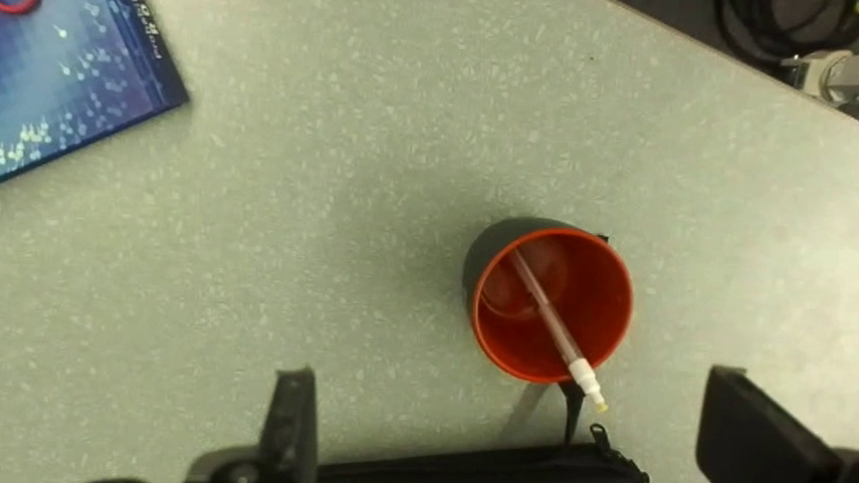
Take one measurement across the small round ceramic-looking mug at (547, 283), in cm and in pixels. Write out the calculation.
Real span ~ 9.2 cm
Edge pixels: (547, 220), (547, 384)
Span in the image = 384 - 220 = 164 px
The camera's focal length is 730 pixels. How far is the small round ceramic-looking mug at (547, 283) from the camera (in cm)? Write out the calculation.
Depth = focal length * real span / span in the image = 730 * 9.2 / 164 = 41.0 cm
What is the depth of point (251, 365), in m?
0.492
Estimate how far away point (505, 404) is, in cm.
50.4
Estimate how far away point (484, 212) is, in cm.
46.7
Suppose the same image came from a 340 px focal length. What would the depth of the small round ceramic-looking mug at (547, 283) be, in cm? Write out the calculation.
Depth = focal length * real span / span in the image = 340 * 9.2 / 164 = 19.1 cm
